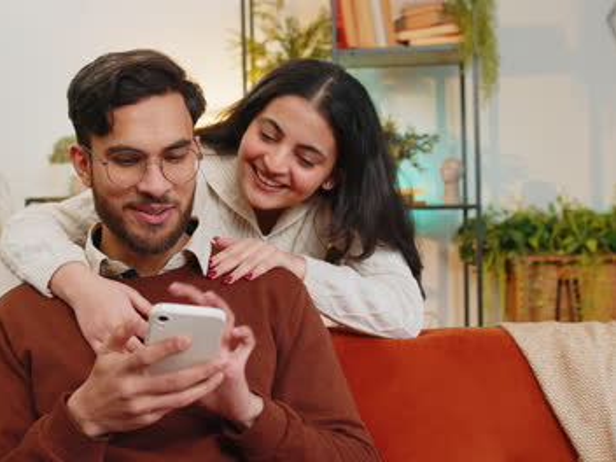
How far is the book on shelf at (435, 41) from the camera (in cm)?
335.5
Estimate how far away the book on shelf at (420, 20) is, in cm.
335.2
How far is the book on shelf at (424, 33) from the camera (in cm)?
335.5
